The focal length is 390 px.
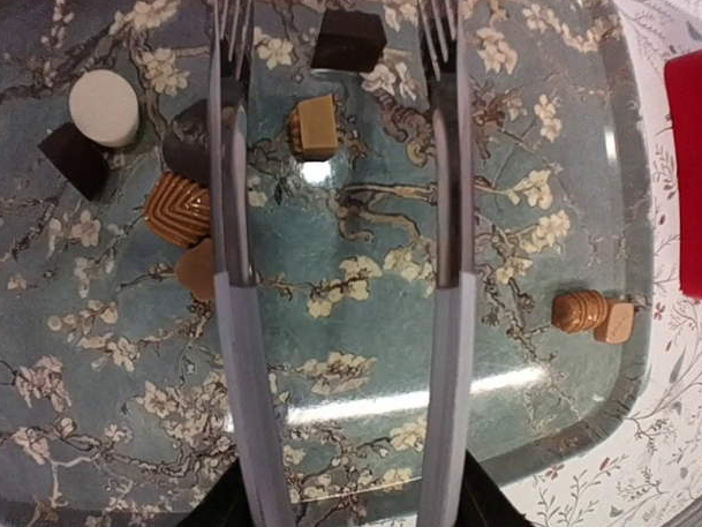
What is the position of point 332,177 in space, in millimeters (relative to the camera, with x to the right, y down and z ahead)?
(-8, -36, 162)

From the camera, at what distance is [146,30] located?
140 mm

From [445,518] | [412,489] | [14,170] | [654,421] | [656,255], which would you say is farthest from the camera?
[654,421]

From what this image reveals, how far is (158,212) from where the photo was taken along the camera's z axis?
0.439ft

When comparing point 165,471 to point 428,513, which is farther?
point 165,471

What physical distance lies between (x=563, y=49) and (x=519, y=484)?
0.876 feet

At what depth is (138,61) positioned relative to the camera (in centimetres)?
14.1

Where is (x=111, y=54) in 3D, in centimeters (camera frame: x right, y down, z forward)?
(-10.9, -9.4, 13.8)

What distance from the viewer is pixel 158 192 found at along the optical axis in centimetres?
13.3

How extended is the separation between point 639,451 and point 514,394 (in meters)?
0.17

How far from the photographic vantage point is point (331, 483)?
0.596 ft

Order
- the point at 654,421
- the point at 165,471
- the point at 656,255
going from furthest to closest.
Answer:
the point at 654,421 → the point at 656,255 → the point at 165,471

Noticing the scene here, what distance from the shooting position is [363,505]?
18.0 centimetres

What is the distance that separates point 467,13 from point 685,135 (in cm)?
18.1

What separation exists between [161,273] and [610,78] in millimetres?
265

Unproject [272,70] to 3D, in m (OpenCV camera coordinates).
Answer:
(-0.034, -0.082, 0.153)

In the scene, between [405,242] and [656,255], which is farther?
[656,255]

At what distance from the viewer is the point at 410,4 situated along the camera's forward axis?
0.16 m

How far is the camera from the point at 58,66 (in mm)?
134

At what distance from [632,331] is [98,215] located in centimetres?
29.7

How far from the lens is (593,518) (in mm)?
234

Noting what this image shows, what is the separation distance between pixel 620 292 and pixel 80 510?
34.7 centimetres

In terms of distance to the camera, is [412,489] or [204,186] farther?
[412,489]
